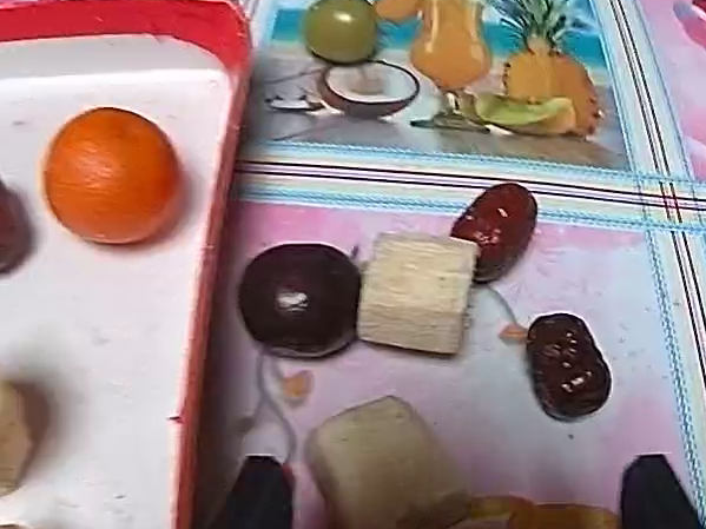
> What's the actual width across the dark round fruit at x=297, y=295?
Probably around 1.1 inches.
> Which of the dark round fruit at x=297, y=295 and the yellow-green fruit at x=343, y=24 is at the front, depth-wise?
The dark round fruit, it seems.
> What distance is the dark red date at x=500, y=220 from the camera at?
Approximately 7.4 inches.
